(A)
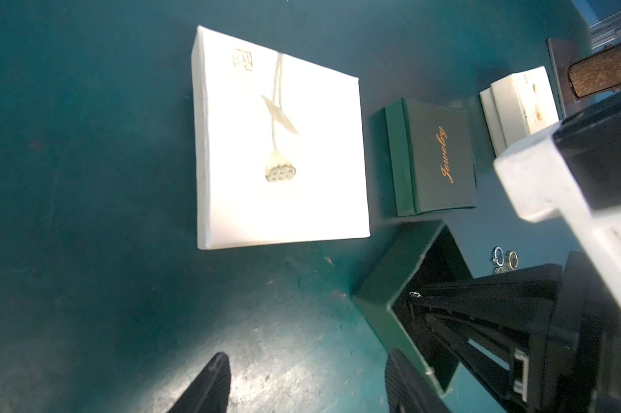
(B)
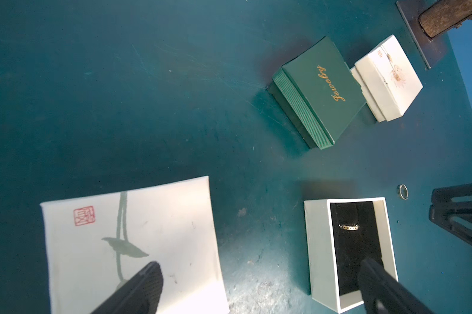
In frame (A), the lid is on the right.
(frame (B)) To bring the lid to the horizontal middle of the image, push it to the right.
